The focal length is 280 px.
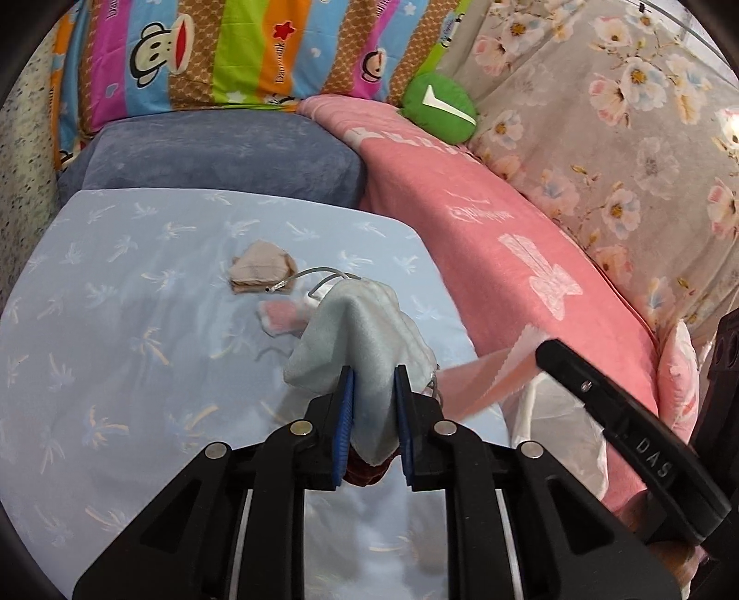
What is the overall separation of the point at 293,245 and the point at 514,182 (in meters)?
1.044

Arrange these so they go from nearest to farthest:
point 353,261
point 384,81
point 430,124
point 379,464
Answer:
point 379,464 → point 353,261 → point 384,81 → point 430,124

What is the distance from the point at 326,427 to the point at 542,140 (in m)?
1.191

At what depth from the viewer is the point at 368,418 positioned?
110 mm

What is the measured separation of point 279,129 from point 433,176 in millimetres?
457

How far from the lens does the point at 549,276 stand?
0.557 metres

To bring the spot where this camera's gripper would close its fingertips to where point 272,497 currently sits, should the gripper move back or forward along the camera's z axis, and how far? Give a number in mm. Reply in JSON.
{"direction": "back", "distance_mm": 82}

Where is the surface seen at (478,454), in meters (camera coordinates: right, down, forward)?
(0.027, 0.040, 0.063)

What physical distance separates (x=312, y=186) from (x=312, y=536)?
67.9 centimetres

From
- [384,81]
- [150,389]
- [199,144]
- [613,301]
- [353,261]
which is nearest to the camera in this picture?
[150,389]

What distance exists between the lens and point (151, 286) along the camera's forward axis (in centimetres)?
23.8

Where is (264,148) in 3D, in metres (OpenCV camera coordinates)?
(-0.258, -0.354, 0.552)

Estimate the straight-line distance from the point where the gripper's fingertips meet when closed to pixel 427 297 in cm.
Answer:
28.4

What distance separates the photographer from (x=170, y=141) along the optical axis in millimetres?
422

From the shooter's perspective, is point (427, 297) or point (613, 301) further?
point (613, 301)

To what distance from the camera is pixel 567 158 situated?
2.542 ft

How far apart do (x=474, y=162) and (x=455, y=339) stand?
899 millimetres

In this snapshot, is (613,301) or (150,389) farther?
(613,301)

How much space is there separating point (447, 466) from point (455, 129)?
1.269 meters

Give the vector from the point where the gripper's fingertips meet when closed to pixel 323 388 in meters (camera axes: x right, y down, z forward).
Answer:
(-0.025, 0.007, 0.002)

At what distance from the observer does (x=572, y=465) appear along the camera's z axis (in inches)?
14.17

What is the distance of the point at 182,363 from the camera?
210 millimetres

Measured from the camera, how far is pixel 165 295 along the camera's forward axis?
241mm

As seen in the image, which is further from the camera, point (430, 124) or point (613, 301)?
point (430, 124)

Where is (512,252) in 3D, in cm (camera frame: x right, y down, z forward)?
(27.8, -10.1, 52.8)

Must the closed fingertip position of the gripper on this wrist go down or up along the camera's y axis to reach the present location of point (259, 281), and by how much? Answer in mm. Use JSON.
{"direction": "up", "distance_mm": 56}

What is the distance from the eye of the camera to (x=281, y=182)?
0.579m
